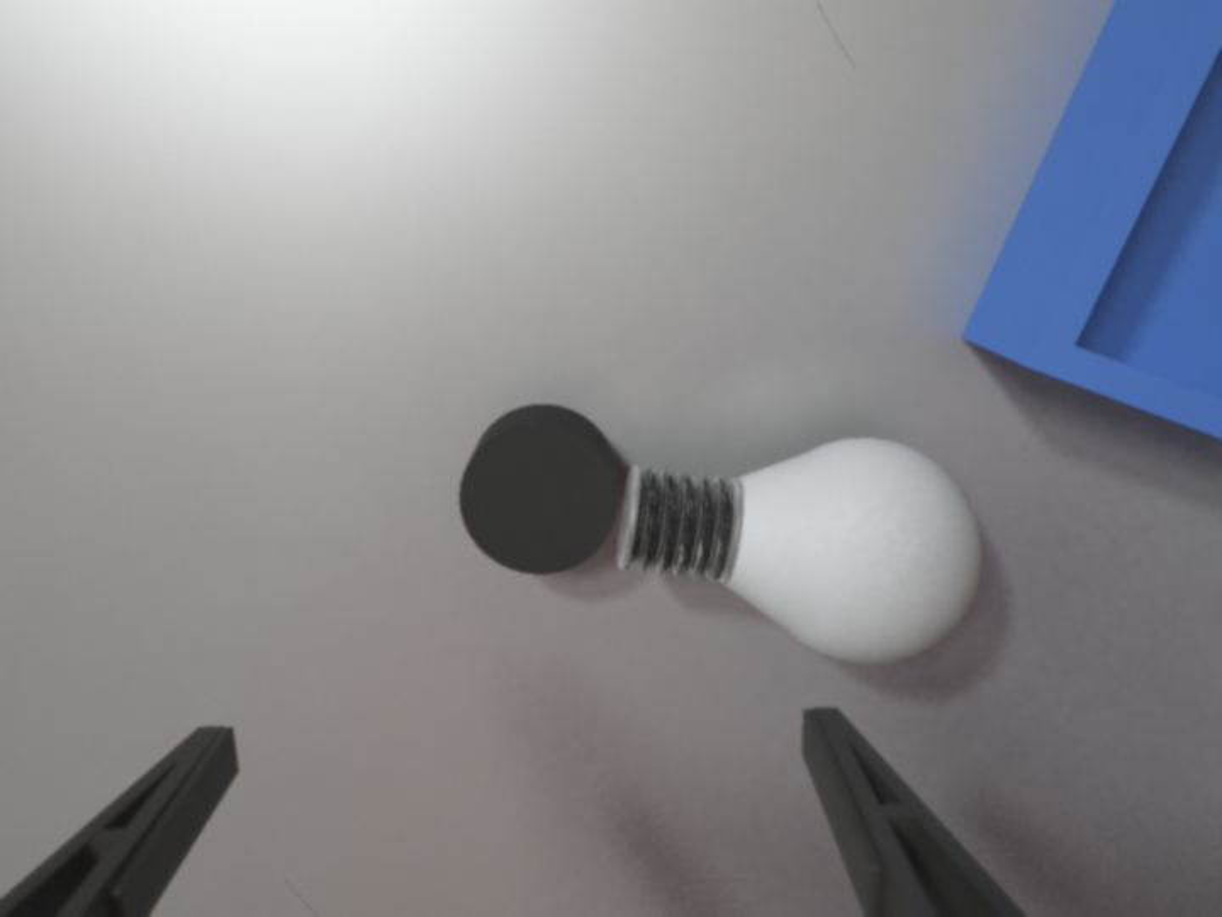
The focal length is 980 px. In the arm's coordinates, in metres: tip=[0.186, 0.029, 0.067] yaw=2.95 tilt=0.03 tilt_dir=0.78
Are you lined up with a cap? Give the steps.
Cap: at (540, 489)
Going straight down, the gripper lands at: (552, 535)
Offset right in the picture ≈ -0.002 m
Offset up in the picture ≈ 0.012 m
Picture right, in the arm's axes = (cos(yaw), sin(yaw)) = (cos(2.95), sin(2.95)) = (-0.982, 0.190)
Picture up, in the arm's axes = (-sin(yaw), cos(yaw)) = (-0.190, -0.982)
Move = offset right × picture right + offset up × picture up = -0.002 × (-0.982, 0.190) + 0.012 × (-0.190, -0.982) = (0.000, -0.012) m
New position = tip + move = (0.186, 0.029) + (0.000, -0.012) = (0.186, 0.017) m
Length of the move = √(0.000² + (-0.012)²) = 0.012 m
Lined up (within 0.02 m)? 0.012 < 0.02, so yes
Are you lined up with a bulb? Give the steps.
Bulb: at (822, 544)
Going straight down, the gripper lands at: (552, 535)
Offset right in the picture ≈ 0.060 m
Offset up in the picture ≈ 0.006 m
Picture right, in the arm's axes = (cos(yaw), sin(yaw)) = (cos(2.95), sin(2.95)) = (-0.982, 0.190)
Picture up, in the arm's axes = (-sin(yaw), cos(yaw)) = (-0.190, -0.982)
Move = offset right × picture right + offset up × picture up = 0.060 × (-0.982, 0.190) + 0.006 × (-0.190, -0.982) = (-0.060, 0.006) m
New position = tip + move = (0.186, 0.029) + (-0.060, 0.006) = (0.126, 0.035) m
Length of the move = √((-0.060)² + 0.006²) = 0.060 m
Lined up (within 0.02 m)? 0.060 ≥ 0.02, so no
